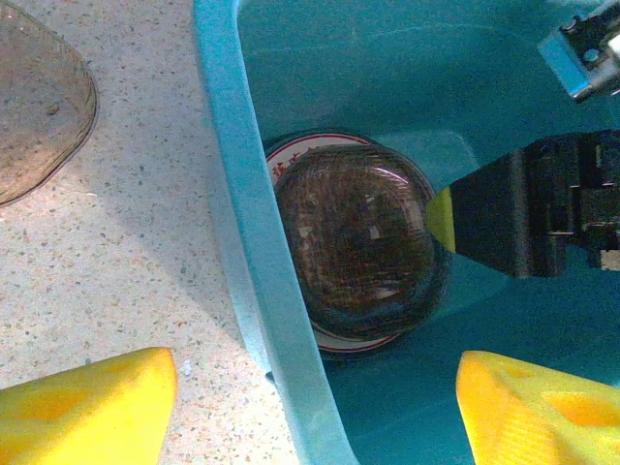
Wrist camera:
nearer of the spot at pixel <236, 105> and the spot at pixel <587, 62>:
spot at pixel <236, 105>
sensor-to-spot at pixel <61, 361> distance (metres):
0.243
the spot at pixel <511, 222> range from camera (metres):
0.172
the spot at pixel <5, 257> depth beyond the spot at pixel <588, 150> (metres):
0.079
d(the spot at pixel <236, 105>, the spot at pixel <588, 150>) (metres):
0.152
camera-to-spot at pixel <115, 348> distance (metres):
0.256
